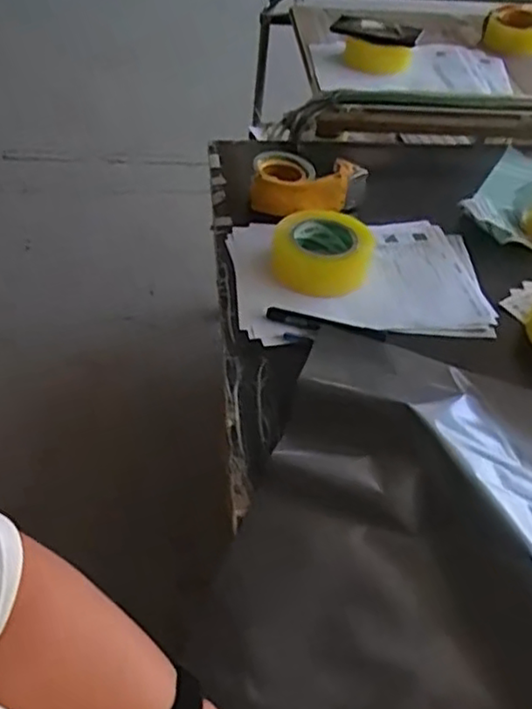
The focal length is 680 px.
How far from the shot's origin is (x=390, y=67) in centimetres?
133.7

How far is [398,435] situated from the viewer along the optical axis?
2.128ft

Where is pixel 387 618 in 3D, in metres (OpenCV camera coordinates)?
(0.097, 0.212, 0.551)

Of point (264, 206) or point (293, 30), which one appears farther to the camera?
point (293, 30)

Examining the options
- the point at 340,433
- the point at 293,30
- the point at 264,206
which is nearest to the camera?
the point at 340,433

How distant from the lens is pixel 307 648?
52.9cm

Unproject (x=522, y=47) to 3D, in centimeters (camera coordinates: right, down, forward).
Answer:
(51.9, -62.1, 140.7)

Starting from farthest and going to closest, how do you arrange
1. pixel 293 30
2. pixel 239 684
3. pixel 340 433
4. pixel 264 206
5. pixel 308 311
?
pixel 293 30 > pixel 264 206 > pixel 308 311 > pixel 340 433 > pixel 239 684

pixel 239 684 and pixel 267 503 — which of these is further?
pixel 267 503

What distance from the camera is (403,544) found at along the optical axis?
0.597m

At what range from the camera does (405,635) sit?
54.3 centimetres

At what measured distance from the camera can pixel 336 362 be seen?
2.403ft

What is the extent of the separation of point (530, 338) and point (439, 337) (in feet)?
0.352

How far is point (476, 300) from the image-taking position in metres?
0.849

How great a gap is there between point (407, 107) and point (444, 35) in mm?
385

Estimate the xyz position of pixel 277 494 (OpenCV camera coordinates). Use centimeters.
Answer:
(1.0, 12.8, 62.4)

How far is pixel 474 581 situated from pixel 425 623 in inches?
2.16

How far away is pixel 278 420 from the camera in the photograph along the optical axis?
685mm

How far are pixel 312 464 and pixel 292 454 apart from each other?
0.070ft

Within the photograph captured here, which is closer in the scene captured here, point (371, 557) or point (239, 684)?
point (239, 684)

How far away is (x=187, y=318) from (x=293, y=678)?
1.732 m

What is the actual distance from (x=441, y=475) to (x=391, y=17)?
1.117m

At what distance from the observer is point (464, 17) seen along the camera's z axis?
1.478m
